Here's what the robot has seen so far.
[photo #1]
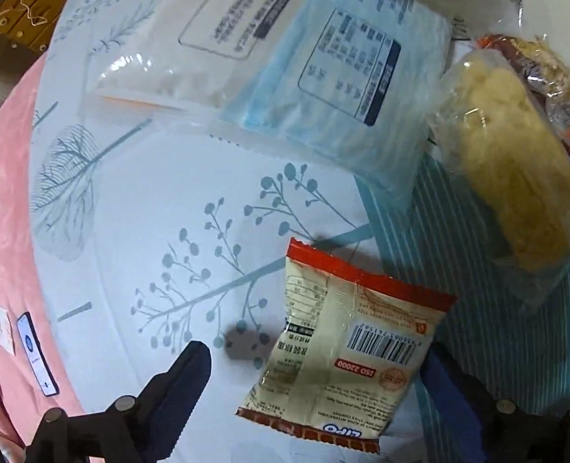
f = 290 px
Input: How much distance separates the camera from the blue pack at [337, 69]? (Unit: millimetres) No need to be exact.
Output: Around 95 millimetres
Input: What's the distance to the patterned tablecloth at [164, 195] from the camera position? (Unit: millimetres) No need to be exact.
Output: Around 145 millimetres
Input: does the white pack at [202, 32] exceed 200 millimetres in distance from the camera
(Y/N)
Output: N
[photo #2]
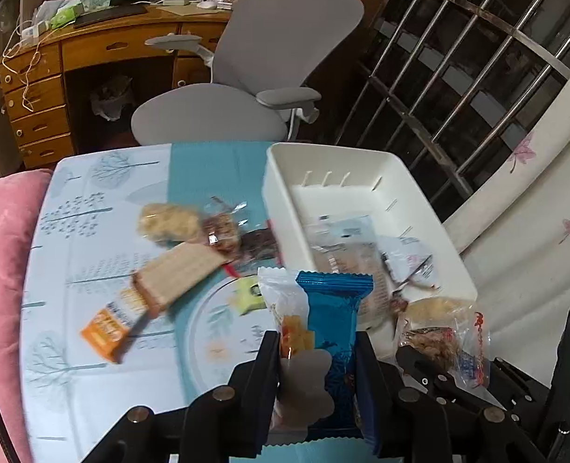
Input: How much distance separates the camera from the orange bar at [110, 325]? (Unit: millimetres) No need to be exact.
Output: Around 267 millimetres
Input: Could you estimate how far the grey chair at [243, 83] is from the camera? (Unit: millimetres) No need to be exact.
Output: Around 978 millimetres
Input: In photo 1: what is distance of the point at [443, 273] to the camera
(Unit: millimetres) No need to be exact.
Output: Around 120 millimetres
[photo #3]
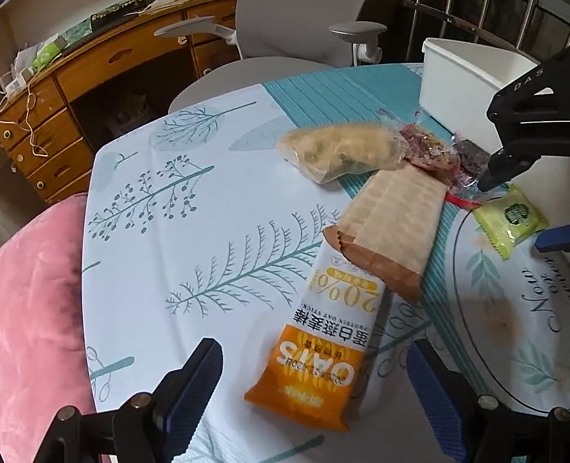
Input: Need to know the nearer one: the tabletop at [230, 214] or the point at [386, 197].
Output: The point at [386, 197]
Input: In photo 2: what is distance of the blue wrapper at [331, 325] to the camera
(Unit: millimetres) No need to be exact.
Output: Around 102 millimetres
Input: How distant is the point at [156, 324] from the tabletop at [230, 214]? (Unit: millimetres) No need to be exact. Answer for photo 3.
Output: Around 97 millimetres
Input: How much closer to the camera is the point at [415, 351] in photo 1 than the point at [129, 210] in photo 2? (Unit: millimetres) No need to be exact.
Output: 289 millimetres
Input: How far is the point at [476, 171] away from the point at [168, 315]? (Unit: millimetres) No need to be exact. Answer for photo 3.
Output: Around 266 millimetres
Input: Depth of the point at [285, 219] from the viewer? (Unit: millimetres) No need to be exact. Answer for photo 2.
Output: Around 358 millimetres
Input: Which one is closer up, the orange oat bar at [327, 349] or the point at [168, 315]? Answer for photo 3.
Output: The orange oat bar at [327, 349]
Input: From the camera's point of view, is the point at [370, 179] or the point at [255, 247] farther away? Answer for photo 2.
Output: The point at [370, 179]
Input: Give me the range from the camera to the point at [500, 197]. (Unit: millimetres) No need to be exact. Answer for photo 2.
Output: Around 333 millimetres
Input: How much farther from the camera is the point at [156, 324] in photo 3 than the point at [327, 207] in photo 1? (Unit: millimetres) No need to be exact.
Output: 38 millimetres
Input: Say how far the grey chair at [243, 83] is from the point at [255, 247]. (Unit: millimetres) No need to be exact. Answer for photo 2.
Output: Around 844 millimetres
